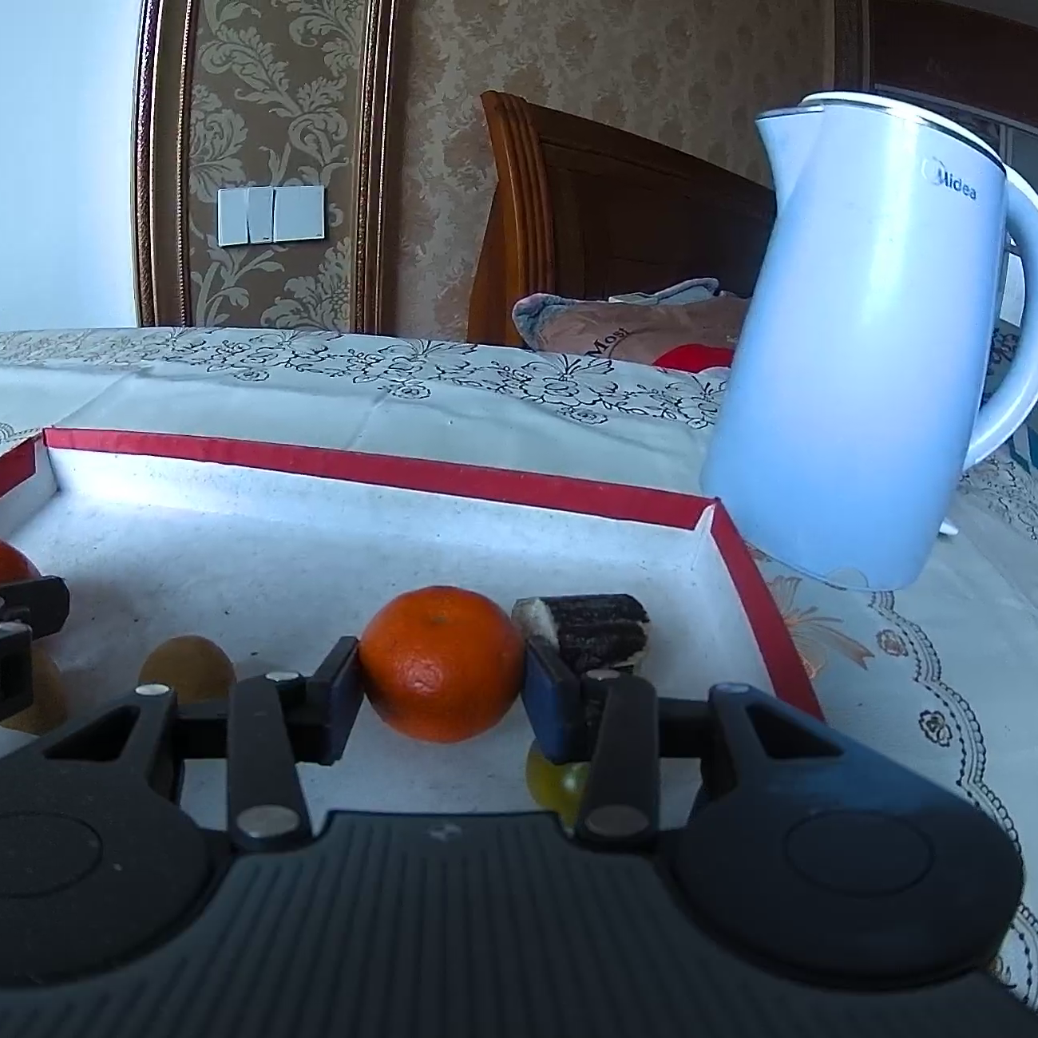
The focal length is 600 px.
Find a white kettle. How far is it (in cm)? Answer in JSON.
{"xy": [853, 423], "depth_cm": 22.1}
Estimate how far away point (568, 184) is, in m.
1.047
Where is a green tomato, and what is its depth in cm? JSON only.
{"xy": [556, 787], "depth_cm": 12.1}
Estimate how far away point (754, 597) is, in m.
0.182
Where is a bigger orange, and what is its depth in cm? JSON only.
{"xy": [441, 657], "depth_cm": 12.2}
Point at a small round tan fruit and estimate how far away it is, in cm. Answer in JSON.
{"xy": [45, 700], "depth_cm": 14.1}
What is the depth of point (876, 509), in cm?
22.6
